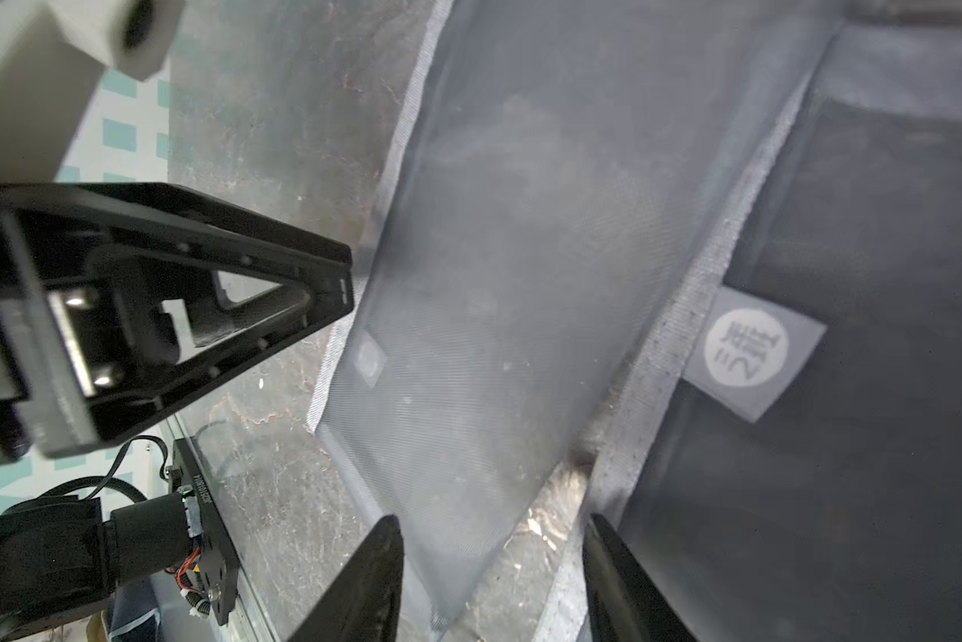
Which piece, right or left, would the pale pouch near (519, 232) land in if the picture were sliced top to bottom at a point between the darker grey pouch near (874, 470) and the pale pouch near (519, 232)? Left
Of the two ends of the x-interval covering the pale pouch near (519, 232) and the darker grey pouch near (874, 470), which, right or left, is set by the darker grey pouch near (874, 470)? Right
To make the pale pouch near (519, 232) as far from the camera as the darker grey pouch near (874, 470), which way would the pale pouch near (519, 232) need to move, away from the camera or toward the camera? Toward the camera
